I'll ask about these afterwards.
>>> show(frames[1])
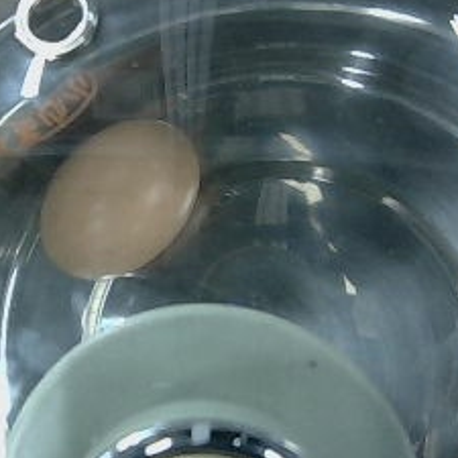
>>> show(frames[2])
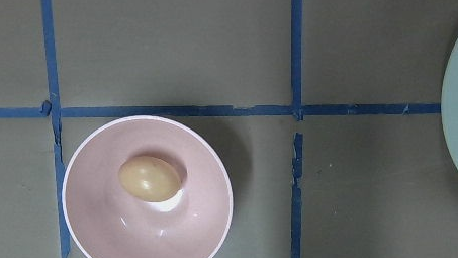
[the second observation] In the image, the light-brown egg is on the left.
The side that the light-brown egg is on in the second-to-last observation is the left.
